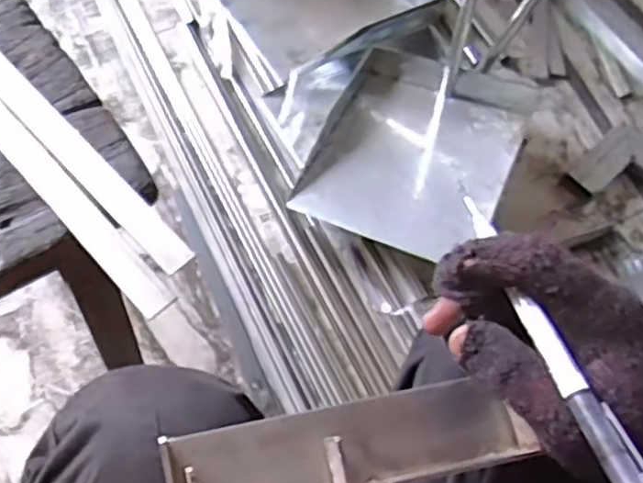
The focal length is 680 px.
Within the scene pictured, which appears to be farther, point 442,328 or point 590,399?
point 442,328

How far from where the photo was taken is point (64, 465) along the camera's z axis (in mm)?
351

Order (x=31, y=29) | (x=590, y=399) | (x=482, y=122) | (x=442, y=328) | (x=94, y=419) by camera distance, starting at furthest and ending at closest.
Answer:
(x=482, y=122) > (x=31, y=29) > (x=442, y=328) > (x=94, y=419) > (x=590, y=399)

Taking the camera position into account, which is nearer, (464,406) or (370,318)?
(464,406)

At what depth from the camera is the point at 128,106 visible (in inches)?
38.66

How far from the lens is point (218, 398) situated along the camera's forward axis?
37.8cm

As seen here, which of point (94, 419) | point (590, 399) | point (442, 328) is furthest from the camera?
point (442, 328)

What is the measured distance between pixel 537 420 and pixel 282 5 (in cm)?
94.4

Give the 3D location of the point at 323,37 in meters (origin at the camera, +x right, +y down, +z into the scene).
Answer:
(0.001, -0.333, 1.106)

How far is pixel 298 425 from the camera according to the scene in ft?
1.175

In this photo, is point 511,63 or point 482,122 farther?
point 511,63

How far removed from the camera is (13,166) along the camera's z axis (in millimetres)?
481

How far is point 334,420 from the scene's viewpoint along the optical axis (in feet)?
1.186

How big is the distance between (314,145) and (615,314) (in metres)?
0.663

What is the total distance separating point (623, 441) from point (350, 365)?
1.875 feet

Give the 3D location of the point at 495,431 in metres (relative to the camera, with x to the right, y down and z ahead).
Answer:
(0.090, 0.100, 0.386)

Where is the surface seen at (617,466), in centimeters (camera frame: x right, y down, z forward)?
(11.6, 8.9, 29.7)

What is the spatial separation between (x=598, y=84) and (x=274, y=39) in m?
0.526

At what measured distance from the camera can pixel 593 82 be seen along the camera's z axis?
45.72 inches

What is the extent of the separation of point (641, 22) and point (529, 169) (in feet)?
1.381

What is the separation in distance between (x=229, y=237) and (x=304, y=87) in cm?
28.4

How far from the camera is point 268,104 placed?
39.13 inches

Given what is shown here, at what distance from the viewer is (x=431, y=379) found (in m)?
0.420
